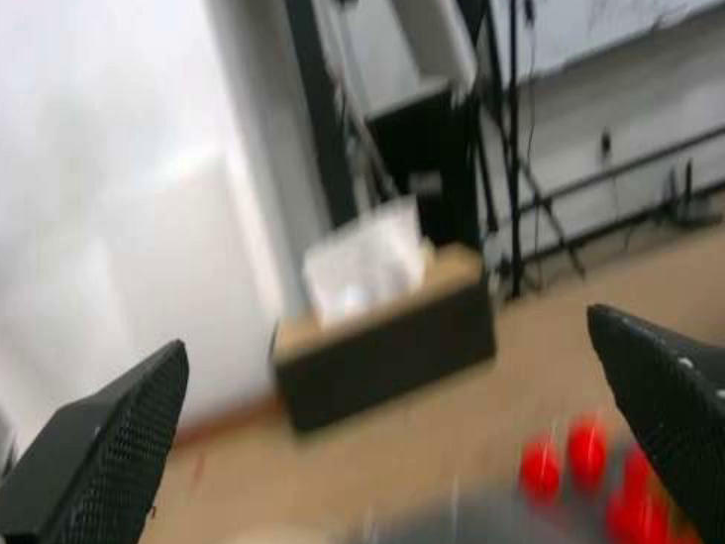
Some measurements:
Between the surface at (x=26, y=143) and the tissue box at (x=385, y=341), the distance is 43 centimetres.
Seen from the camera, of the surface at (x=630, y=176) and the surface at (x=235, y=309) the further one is the surface at (x=630, y=176).
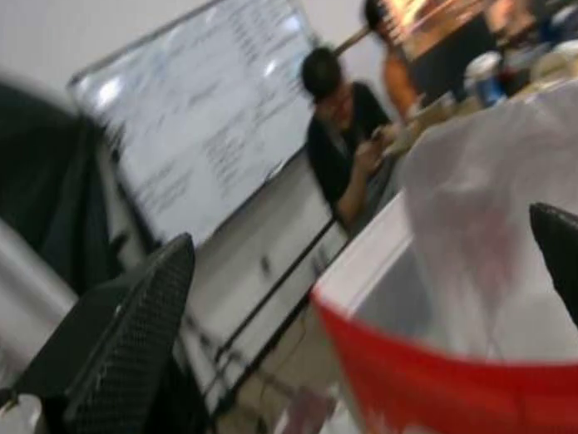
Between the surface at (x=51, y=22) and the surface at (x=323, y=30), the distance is 163 centimetres.
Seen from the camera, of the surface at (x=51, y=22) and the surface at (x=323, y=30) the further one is the surface at (x=323, y=30).
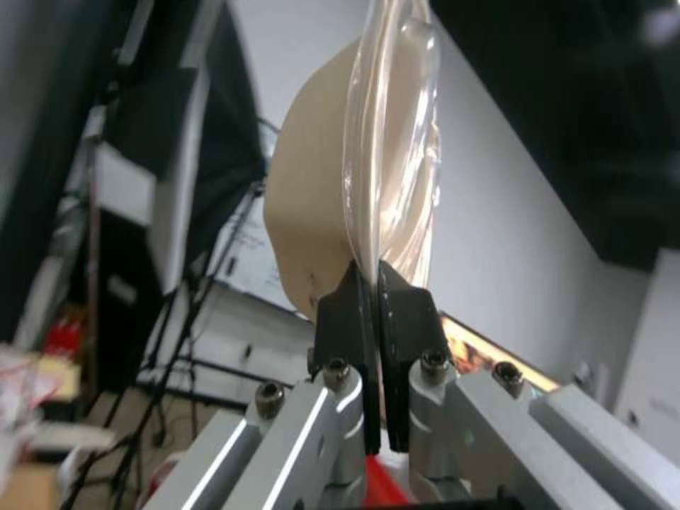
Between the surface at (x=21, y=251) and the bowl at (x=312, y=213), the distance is 57 centimetres.
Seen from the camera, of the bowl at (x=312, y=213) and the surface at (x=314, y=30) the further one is the surface at (x=314, y=30).
